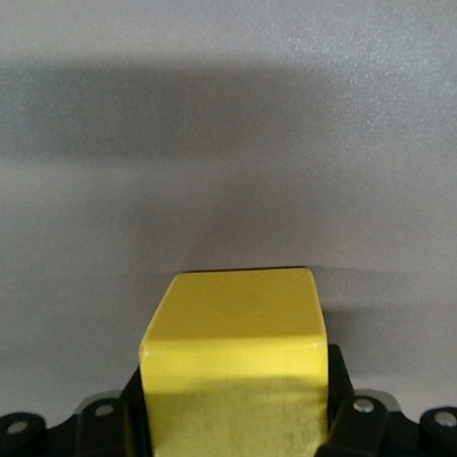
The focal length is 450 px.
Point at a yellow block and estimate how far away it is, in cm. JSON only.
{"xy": [234, 350], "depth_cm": 11.5}
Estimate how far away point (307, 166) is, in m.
0.149
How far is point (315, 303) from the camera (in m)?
0.135
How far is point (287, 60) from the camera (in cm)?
14.1
